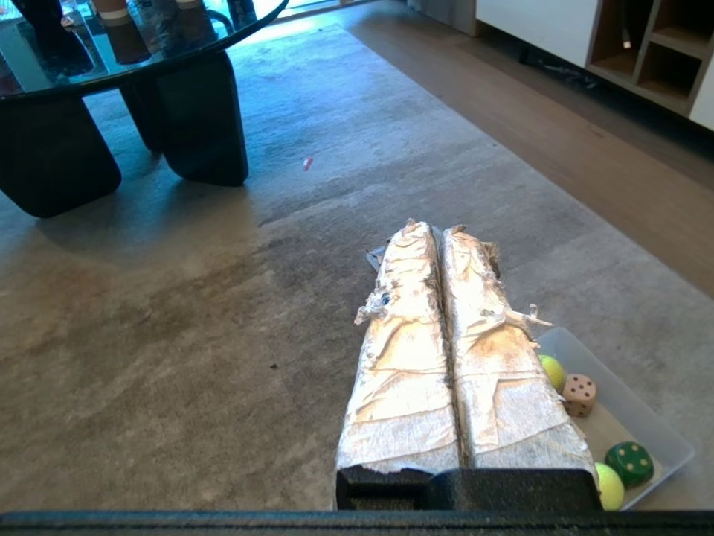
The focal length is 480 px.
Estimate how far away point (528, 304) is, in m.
0.940
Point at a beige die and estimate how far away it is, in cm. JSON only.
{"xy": [578, 394], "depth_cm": 74.3}
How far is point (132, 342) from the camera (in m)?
0.932
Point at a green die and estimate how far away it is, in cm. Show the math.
Pixel: (629, 463)
Endpoints: (617, 474), (647, 450)
Size in pixels = √((647 − 617)² + (474 − 450)²) = 38 px
Real size ≈ 5.5 cm
Distance = focal length × real size ÷ size in pixels = 480 × 5.5 ÷ 38 = 69.5 cm
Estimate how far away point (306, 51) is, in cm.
197.1
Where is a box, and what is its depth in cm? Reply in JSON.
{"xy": [667, 439], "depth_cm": 68.5}
